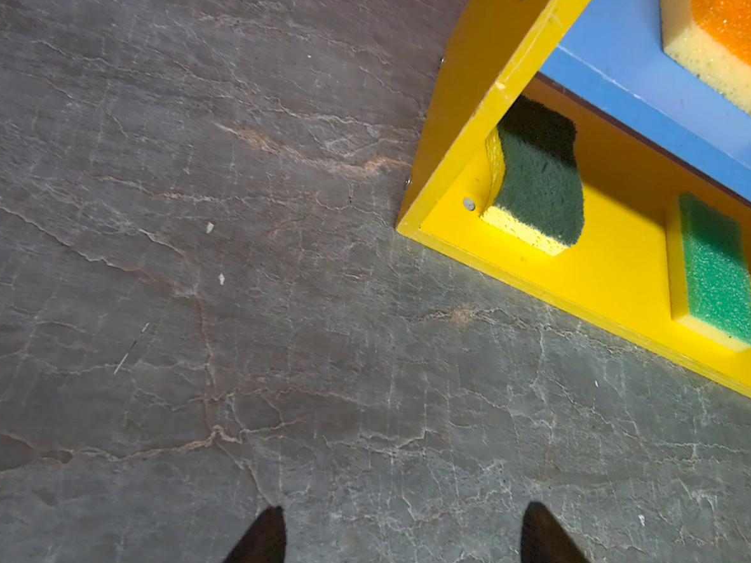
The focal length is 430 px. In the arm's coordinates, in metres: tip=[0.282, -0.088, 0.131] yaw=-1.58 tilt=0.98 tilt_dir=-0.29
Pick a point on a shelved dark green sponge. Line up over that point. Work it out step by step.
Shelved dark green sponge: pixel (537, 209)
Where the gripper would land: (295, 521)
Offset right in the image ~ 0.136 m
Offset up in the image ~ 0.172 m
Image right, in the arm's axes = (cos(yaw), sin(yaw)) = (cos(-1.58), sin(-1.58)) = (-0.009, -1.000)
Image up, in the arm's axes = (-sin(yaw), cos(yaw)) = (1.000, -0.009)
Move = offset right * image right + offset up * image up = 0.136 * (-0.009, -1.000) + 0.172 * (1.000, -0.009) = (0.171, -0.138) m
New position = tip + move = (0.282, -0.088) + (0.171, -0.138) = (0.453, -0.226) m
Distance to move = sqrt(0.171**2 + (-0.138)**2) = 0.220 m
Already lined up (within 0.02 m)? 0.220 >= 0.02, so no
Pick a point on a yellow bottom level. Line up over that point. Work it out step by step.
Yellow bottom level: pixel (605, 280)
Where the gripper would land: (295, 521)
Offset right in the image ~ 0.213 m
Offset up in the image ~ 0.147 m
Image right, in the arm's axes = (cos(yaw), sin(yaw)) = (cos(-1.58), sin(-1.58)) = (-0.009, -1.000)
Image up, in the arm's axes = (-sin(yaw), cos(yaw)) = (1.000, -0.009)
Move = offset right * image right + offset up * image up = 0.213 * (-0.009, -1.000) + 0.147 * (1.000, -0.009) = (0.145, -0.214) m
New position = tip + move = (0.282, -0.088) + (0.145, -0.214) = (0.427, -0.302) m
Distance to move = sqrt(0.145**2 + (-0.214)**2) = 0.258 m
Already lined up (within 0.02 m)? 0.258 >= 0.02, so no
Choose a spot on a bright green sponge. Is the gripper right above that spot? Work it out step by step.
Bright green sponge: pixel (706, 259)
Where the gripper would land: (295, 521)
Offset right in the image ~ 0.304 m
Offset up in the image ~ 0.171 m
Image right, in the arm's axes = (cos(yaw), sin(yaw)) = (cos(-1.58), sin(-1.58)) = (-0.009, -1.000)
Image up, in the arm's axes = (-sin(yaw), cos(yaw)) = (1.000, -0.009)
Move = offset right * image right + offset up * image up = 0.304 * (-0.009, -1.000) + 0.171 * (1.000, -0.009) = (0.168, -0.306) m
New position = tip + move = (0.282, -0.088) + (0.168, -0.306) = (0.450, -0.394) m
Distance to move = sqrt(0.168**2 + (-0.306)**2) = 0.349 m
Lined up (within 0.02 m)? 0.349 >= 0.02, so no
